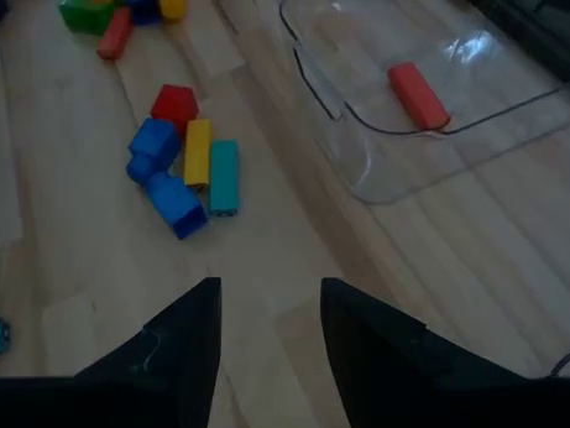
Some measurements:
Query: The blue block located at [173, 198]: how wide?
a) 3.2 cm b) 2.0 cm
Result: a) 3.2 cm
Query: What's the biggest dimension of the blue block located at [173, 198]?
a) 3.2 cm b) 1.7 cm c) 6.1 cm
Result: c) 6.1 cm
Query: how far is it the red block located at [176, 109] to the blue block located at [173, 198]
a) 19.7 cm b) 75.6 cm c) 10.0 cm d) 38.6 cm
Result: c) 10.0 cm
